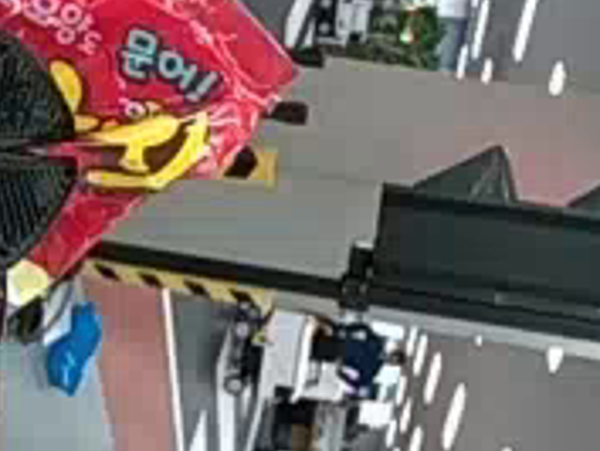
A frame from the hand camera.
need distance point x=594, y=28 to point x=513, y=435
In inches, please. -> 142.7 inches
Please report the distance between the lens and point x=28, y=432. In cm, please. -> 286.9 centimetres
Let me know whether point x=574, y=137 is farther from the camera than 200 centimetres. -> yes
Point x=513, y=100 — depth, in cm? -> 289.0 centimetres
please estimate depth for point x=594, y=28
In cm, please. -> 567.5 centimetres
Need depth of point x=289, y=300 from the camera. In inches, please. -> 112.1 inches
